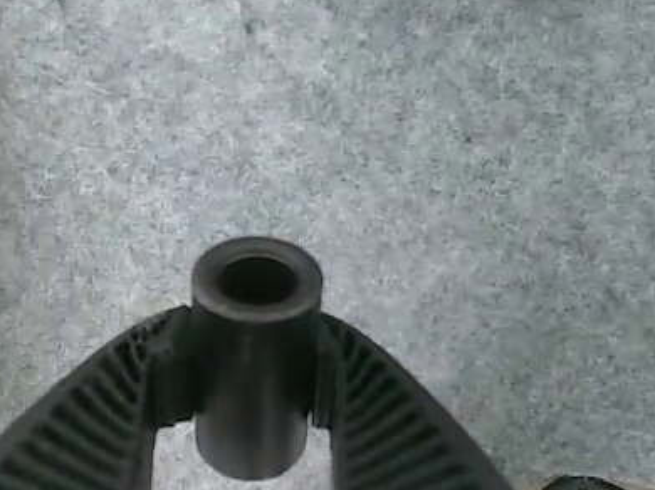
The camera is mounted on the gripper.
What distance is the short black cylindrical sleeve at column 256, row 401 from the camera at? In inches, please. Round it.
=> 5
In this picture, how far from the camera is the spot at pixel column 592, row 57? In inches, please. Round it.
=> 9
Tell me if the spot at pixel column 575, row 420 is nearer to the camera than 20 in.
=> Yep
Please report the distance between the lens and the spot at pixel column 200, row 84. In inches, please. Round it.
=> 10
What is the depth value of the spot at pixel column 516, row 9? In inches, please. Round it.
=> 9
